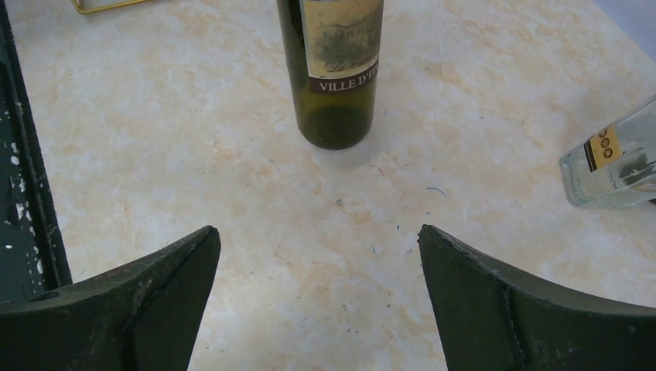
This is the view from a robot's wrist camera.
**How much further along its pointing direction must the tool tip go to reach the level of the wine bottle near (331, 27), in cm? Digits only.**
13.2

**Find the left/right offset of the wine bottle near (331, 27) relative to the tips of the gripper. (in cm) Digits only. Count right as positive.**
0.6

